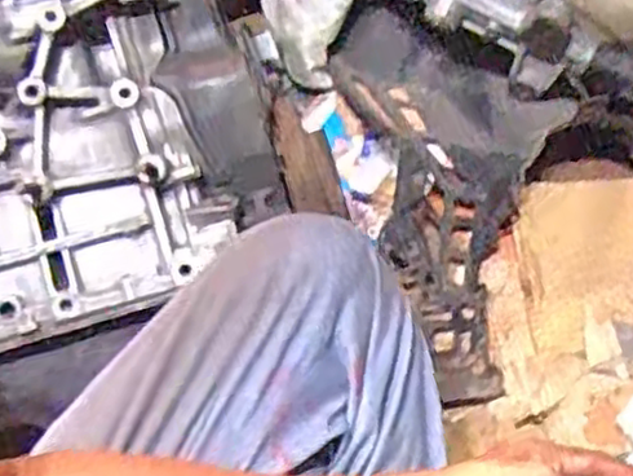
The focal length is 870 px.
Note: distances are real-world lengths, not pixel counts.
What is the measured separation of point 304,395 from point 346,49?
596 mm

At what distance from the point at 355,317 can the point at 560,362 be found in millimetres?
415

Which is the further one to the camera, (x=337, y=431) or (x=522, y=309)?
(x=522, y=309)

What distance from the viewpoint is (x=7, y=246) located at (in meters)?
0.722

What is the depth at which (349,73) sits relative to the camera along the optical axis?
1.038 m

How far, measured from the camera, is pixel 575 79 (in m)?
0.925

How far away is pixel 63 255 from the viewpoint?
720mm

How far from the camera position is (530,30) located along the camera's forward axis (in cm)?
90.9

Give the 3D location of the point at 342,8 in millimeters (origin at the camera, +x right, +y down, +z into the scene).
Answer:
(31, -267, 1006)

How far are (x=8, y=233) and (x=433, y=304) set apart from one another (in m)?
0.420

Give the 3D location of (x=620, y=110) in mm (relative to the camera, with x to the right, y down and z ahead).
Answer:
(336, -140, 926)

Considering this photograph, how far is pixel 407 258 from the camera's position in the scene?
35.20 inches

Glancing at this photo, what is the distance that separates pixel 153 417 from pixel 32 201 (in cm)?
29.1

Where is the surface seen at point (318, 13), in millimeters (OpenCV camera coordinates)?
(3, -264, 1017)

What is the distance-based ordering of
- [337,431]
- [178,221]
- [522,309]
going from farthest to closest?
[522,309] > [178,221] > [337,431]

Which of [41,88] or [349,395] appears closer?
[349,395]

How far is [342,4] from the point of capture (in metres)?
1.004

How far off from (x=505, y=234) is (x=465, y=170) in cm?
8.2

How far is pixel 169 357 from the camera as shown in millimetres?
503

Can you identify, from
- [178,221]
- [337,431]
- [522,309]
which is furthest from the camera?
[522,309]

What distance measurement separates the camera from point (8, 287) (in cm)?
72.1

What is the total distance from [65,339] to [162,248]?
0.102 m

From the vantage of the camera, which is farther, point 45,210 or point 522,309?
point 522,309
